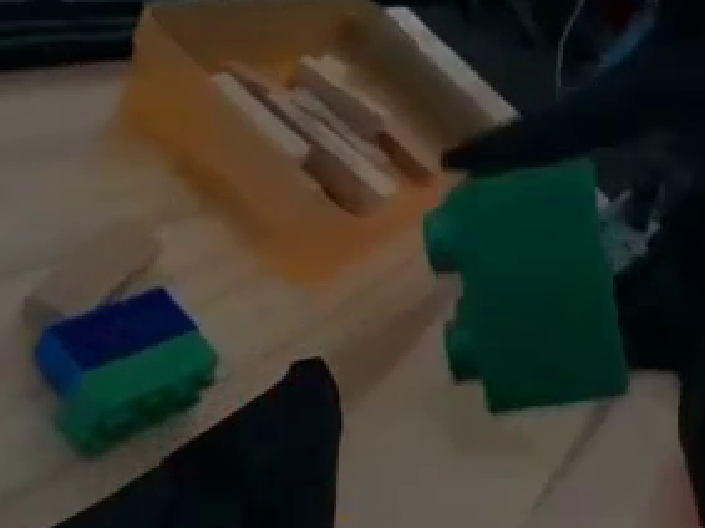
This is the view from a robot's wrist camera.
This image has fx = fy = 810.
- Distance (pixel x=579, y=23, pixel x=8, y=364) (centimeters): 356.4
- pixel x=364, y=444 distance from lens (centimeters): 42.8
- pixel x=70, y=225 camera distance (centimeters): 43.0
